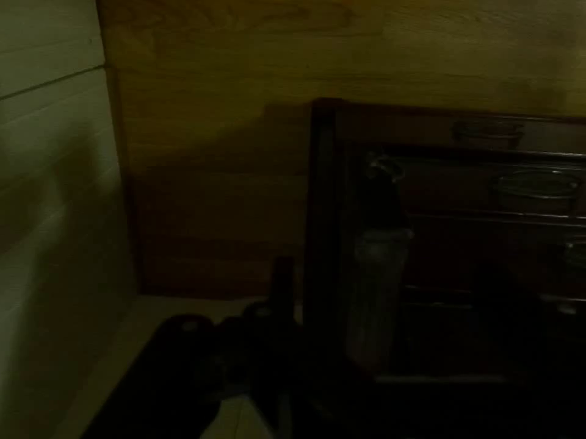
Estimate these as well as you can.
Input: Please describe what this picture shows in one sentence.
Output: The picture shows a poorly lit indoor scene with a dark piece of furniture fitted with metal handles, a wooden surface behind it, a pale surface on the left, and the dark silhouette of a gripper at the bottom.
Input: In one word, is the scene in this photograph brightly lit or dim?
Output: Dim
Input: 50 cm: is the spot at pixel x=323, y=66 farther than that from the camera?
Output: yes
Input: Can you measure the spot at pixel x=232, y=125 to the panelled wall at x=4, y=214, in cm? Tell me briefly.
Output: About 45.7 cm apart.
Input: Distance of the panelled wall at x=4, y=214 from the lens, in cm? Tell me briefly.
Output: The camera is 63.5 cm from the panelled wall at x=4, y=214.
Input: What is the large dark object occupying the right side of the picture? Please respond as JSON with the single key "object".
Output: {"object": "dark furniture with drawers and metal handles"}
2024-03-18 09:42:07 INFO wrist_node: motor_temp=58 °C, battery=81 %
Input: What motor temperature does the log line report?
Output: 58 °C
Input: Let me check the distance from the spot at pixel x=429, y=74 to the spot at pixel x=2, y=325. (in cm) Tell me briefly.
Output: Roughly 83.4 cm.
